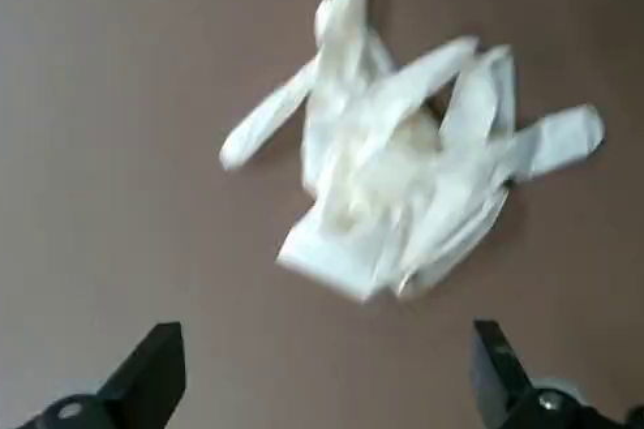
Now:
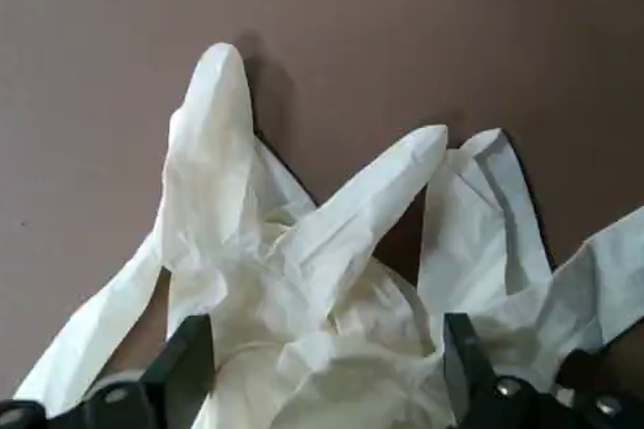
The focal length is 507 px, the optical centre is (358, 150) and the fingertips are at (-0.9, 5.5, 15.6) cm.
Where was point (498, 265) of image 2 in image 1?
[488, 122]
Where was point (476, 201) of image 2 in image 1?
[485, 86]
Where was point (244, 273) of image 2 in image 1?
[353, 99]
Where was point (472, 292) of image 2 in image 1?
[471, 132]
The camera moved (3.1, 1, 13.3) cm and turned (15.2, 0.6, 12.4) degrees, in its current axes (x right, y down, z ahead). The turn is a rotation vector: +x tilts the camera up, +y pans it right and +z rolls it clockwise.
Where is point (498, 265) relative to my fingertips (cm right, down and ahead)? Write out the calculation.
Same point in image 1: (488, 122)
Lens distortion: small
Without the rotation = (488, 122) rotated by (-15.2, -0.6, -12.4) degrees = (490, 230)
Disparity in y = 230 - 265 = -35 px
Pixels from centre = 230 - 150 = 80 px
Depth = (focal length * move down - pixels from centre * move ahead) / disparity = (507 * 1 - 80 * 13.3) / (-35) = (507 - 1064) / (-35) = -557 / (-35) = 15.9 cm
Right of the camera = (x - centre x) * depth / focal length = (498 - 358) * 15.9 / 507 = 4.4 cm
Down from the camera = (y - centre y) * depth / focal length = (265 - 150) * 15.9 / 507 = 3.6 cm
Offset = (right, down, depth) - fingertips = (4.4, 3.6, 15.9) - (-0.9, 5.5, 15.6) = (5.3, -1.9, 0.3) cm
Between the fingers? no
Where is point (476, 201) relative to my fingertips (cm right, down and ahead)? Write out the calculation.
Same point in image 1: (485, 86)
Lens distortion: small
Without the rotation = (485, 86) rotated by (-15.2, -0.6, -12.4) degrees = (477, 195)
Disparity in y = 195 - 201 = -6 px, too small to triangulate
Depth by eye ~ 16.7 cm
Right of the camera = (x - centre x) * depth / focal length = (476 - 358) * 16.7 / 507 = 3.9 cm
Down from the camera = (y - centre y) * depth / focal length = (201 - 150) * 16.7 / 507 = 1.7 cm
Offset = (right, down, depth) - fingertips = (3.9, 1.7, 16.7) - (-0.9, 5.5, 15.6) = (4.8, -3.8, 1.1) cm
Between the fingers? no
